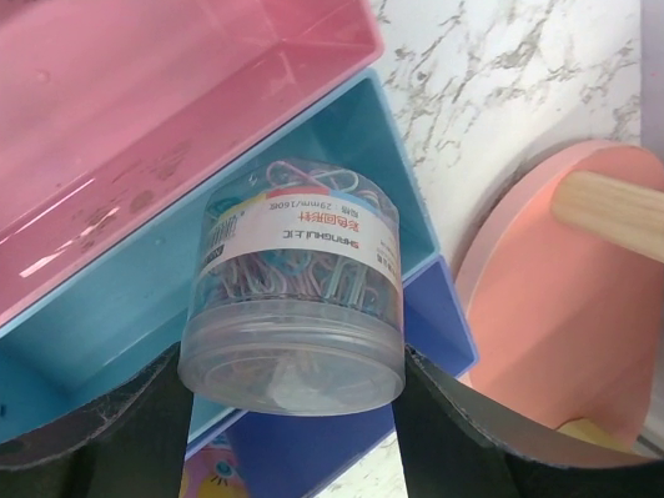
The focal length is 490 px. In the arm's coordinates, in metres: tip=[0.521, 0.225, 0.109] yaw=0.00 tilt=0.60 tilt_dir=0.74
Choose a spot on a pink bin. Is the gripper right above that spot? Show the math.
Pink bin: at (66, 107)
Spot straight below the gripper: (292, 352)
Error right in the image: about -0.045 m
Error up in the image: about 0.065 m
Image right, in the arm's axes = (cos(yaw), sin(yaw)) = (cos(0.00), sin(0.00)) = (1.000, 0.000)
Image up, in the arm's axes = (-sin(yaw), cos(yaw)) = (0.000, 1.000)
Move = error right * image right + error up * image up = -0.045 * (1.000, 0.000) + 0.065 * (0.000, 1.000) = (-0.045, 0.065) m
Target = tip + move = (0.521, 0.225) + (-0.045, 0.065) = (0.476, 0.290) m
Distance to move = sqrt((-0.045)^2 + 0.065^2) = 0.079 m
Lined up (within 0.02 m)? 0.079 >= 0.02, so no
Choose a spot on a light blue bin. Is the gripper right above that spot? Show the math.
Light blue bin: at (107, 321)
Spot straight below the gripper: (292, 352)
Error right in the image: about -0.046 m
Error up in the image: about -0.023 m (measured parallel to the ground, though from here the point appears above the landing spot)
Image right, in the arm's axes = (cos(yaw), sin(yaw)) = (cos(0.00), sin(0.00)) = (1.000, 0.000)
Image up, in the arm's axes = (-sin(yaw), cos(yaw)) = (0.000, 1.000)
Move = error right * image right + error up * image up = -0.046 * (1.000, 0.000) + (-0.023) * (0.000, 1.000) = (-0.046, -0.023) m
Target = tip + move = (0.521, 0.225) + (-0.046, -0.023) = (0.475, 0.202) m
Distance to move = sqrt((-0.046)^2 + (-0.023)^2) = 0.051 m
Lined up (within 0.02 m)? 0.051 >= 0.02, so no
